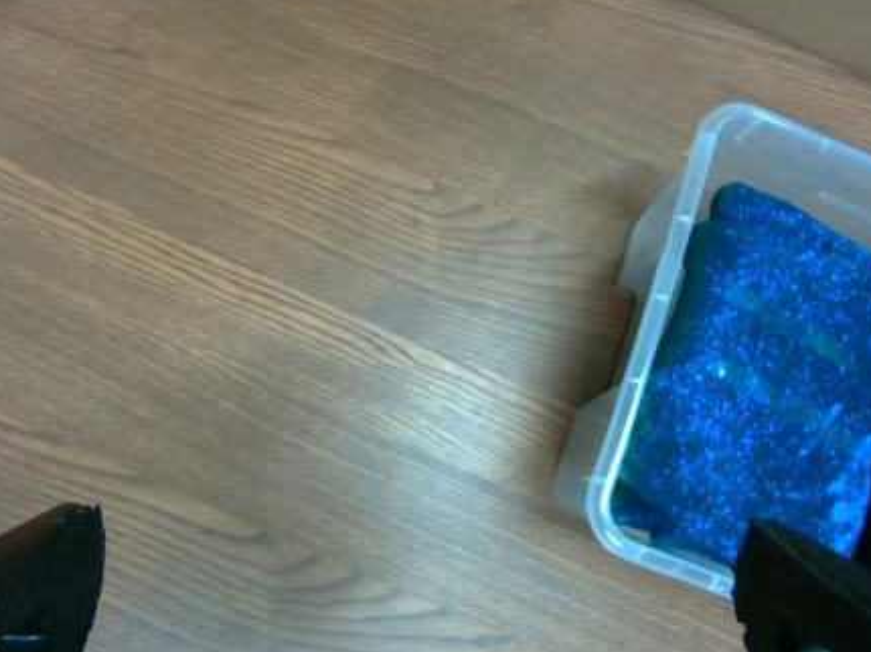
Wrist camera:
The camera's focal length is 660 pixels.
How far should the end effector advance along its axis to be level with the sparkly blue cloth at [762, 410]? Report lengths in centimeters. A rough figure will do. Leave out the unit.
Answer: 23
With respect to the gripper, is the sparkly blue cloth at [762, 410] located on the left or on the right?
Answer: right
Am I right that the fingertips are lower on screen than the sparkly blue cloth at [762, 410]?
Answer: yes
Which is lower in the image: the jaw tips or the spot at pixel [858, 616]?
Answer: the spot at pixel [858, 616]
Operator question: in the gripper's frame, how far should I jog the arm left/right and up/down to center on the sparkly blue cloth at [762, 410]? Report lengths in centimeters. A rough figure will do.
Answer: 19 to the right; 14 down
